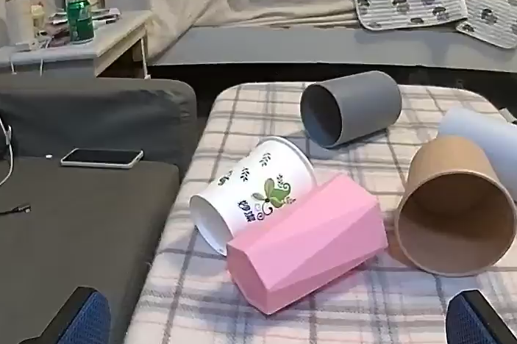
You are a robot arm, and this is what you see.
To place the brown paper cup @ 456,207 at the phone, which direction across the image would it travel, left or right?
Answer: left
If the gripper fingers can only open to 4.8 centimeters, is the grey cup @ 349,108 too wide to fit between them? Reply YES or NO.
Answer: YES
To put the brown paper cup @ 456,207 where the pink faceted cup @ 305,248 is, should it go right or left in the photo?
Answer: left
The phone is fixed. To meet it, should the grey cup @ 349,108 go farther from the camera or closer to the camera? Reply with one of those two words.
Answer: farther
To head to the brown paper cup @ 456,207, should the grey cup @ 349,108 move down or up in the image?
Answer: down
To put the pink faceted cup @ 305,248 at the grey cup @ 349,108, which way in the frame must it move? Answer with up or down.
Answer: up
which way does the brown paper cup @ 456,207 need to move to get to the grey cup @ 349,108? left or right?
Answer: left
